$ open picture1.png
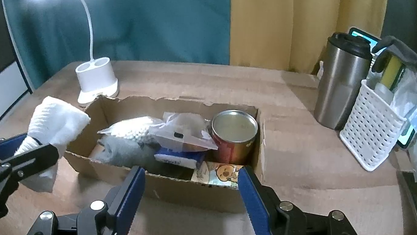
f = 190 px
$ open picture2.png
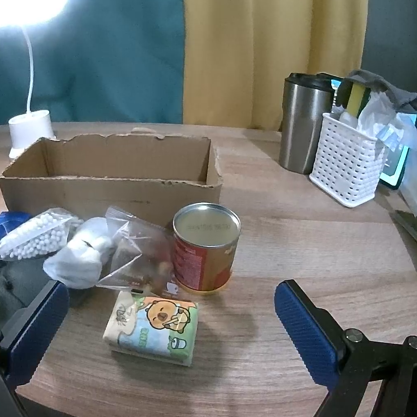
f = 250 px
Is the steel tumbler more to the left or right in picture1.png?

right

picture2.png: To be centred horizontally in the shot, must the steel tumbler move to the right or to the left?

left

